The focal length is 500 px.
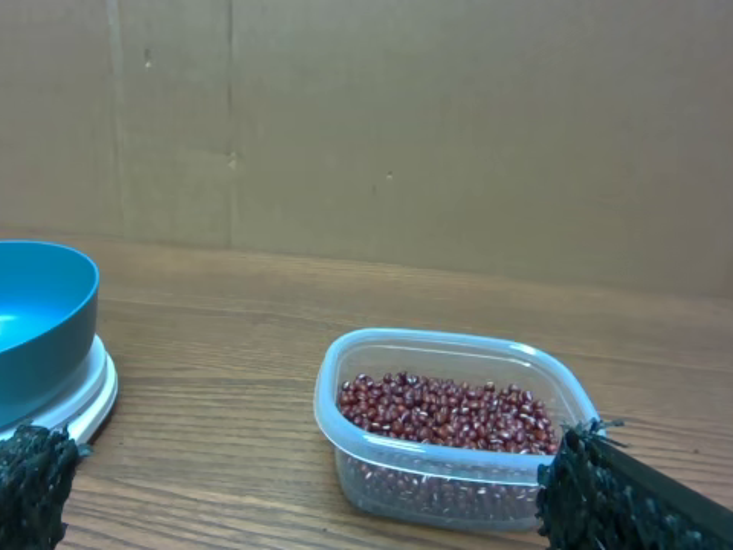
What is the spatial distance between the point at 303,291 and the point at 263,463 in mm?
251

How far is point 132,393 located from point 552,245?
19.71 inches

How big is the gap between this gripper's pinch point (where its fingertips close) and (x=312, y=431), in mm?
275

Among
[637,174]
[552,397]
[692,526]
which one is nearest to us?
[692,526]

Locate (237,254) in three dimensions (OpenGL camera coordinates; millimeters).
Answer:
(-166, 26, -624)

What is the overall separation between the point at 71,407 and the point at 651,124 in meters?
0.62

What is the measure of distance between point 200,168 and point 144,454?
15.01 inches

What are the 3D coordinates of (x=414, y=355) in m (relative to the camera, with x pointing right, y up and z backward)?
(0.033, -0.056, -0.351)

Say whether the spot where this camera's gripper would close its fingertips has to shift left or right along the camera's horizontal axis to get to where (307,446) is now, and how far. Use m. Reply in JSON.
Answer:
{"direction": "left", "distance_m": 0.031}

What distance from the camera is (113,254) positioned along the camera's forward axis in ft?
1.93

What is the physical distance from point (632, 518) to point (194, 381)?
36.3cm

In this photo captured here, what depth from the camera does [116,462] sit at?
12.13 inches

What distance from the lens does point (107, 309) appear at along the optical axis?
1.542 ft

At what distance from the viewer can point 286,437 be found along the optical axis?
0.35m

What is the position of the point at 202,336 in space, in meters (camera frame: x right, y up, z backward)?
(-0.153, -0.058, -0.447)

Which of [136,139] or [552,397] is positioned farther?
[136,139]

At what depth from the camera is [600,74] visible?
54.8cm

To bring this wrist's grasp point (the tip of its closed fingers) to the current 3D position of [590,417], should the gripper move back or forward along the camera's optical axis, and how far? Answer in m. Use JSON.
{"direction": "forward", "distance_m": 0.199}

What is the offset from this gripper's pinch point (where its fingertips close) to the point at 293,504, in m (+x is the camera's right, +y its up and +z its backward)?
(-0.034, -0.106, -0.204)

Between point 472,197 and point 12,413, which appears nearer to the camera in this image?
point 12,413

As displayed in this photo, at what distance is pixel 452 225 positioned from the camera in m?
0.62

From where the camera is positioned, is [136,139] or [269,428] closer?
[269,428]

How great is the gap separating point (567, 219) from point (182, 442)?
1.631ft

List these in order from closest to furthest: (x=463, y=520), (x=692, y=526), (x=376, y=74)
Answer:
(x=692, y=526) → (x=463, y=520) → (x=376, y=74)

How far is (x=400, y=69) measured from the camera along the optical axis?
1.799ft

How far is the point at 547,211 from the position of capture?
0.61 metres

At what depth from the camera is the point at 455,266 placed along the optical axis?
0.64m
